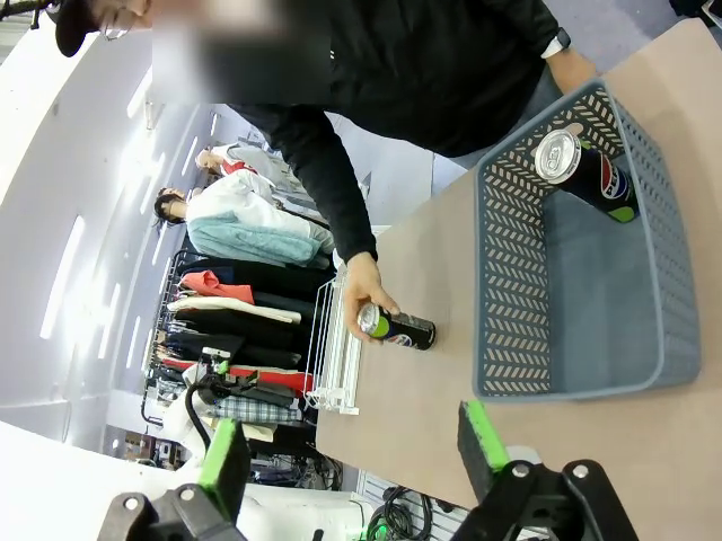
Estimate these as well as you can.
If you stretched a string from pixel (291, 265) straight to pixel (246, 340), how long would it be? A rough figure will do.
about 39 centimetres
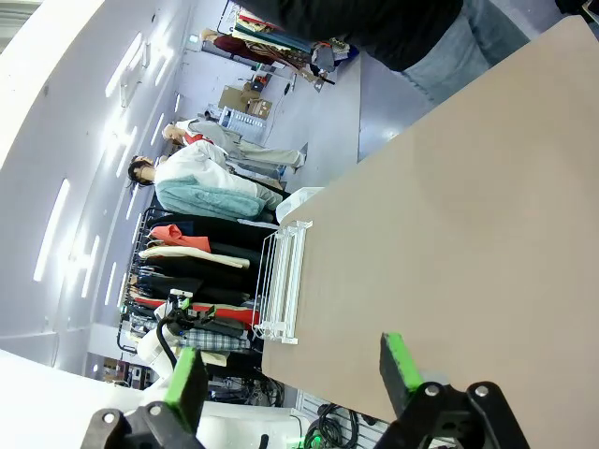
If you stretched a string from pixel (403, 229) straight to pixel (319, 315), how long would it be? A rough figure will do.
about 37 centimetres
